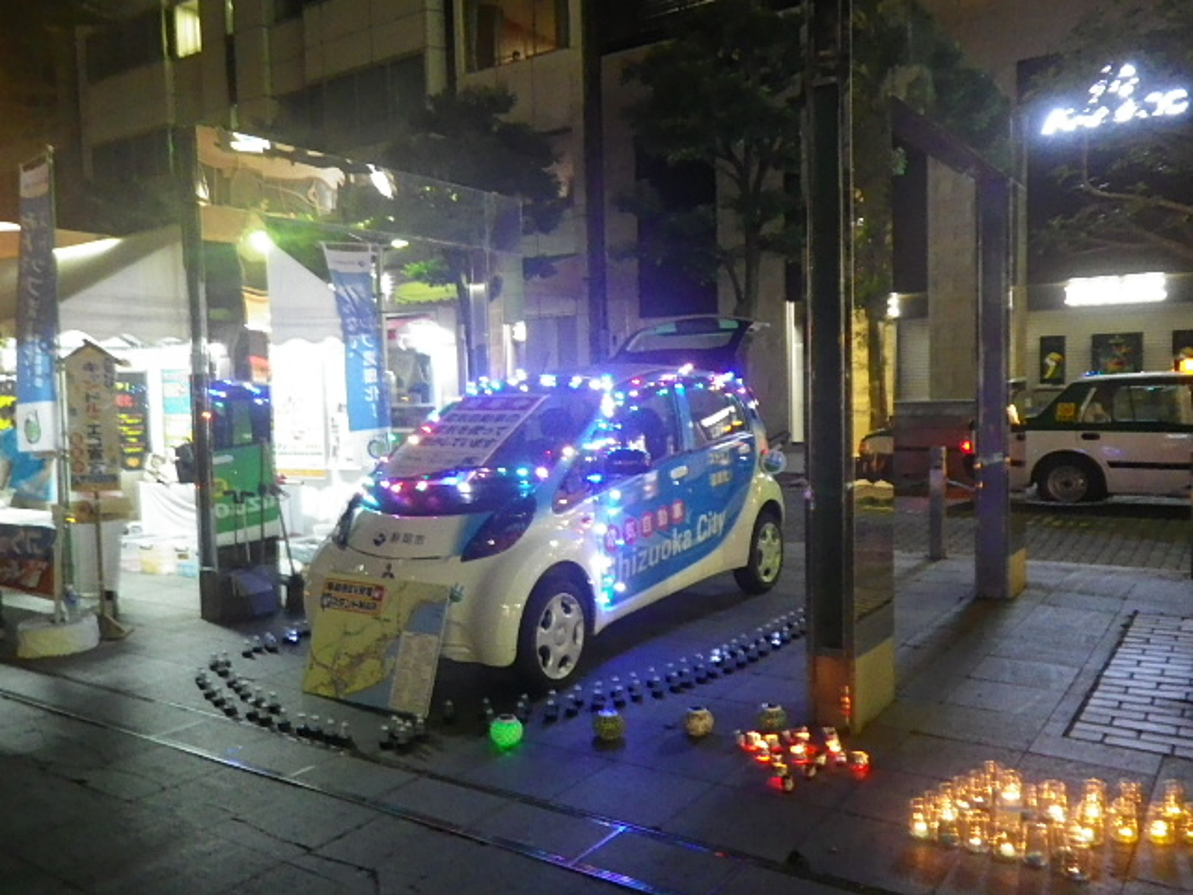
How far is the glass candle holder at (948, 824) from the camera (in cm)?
301.4
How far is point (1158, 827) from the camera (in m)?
2.869
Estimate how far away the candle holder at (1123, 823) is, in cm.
299.7
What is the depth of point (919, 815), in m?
2.938
